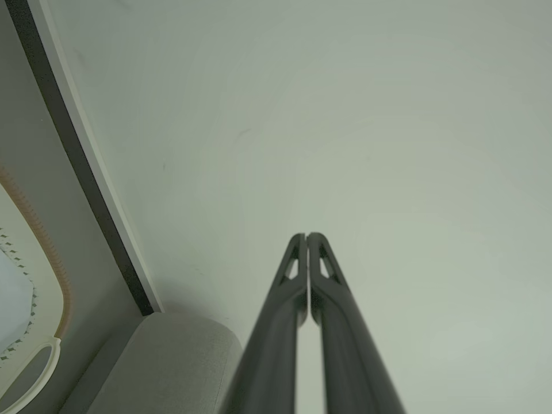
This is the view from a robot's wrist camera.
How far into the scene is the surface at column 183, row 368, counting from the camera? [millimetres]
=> 574 millimetres
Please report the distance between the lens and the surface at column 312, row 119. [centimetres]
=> 51.4 centimetres
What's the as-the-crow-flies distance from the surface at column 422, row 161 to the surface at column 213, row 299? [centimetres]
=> 64.3 centimetres
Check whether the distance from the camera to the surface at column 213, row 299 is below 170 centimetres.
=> Yep
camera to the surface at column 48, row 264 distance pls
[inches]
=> 16.2 inches
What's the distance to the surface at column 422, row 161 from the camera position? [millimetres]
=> 528 millimetres
